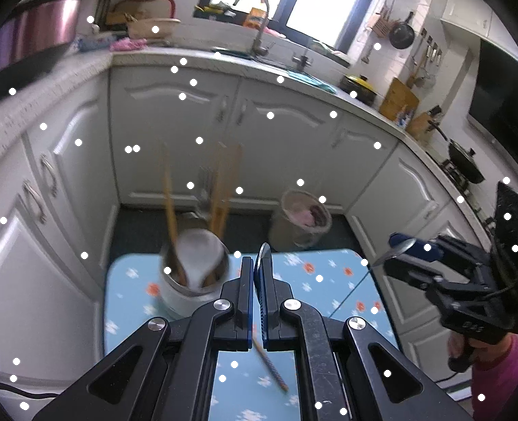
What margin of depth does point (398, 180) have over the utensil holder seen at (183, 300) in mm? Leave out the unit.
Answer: 768
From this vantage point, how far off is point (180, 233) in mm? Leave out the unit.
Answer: 222
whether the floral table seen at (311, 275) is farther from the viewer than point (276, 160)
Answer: no
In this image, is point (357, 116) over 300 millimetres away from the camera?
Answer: yes
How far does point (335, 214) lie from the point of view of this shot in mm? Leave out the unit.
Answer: 1394
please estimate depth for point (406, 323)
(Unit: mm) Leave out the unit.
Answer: 827
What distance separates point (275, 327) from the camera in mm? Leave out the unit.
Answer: 70
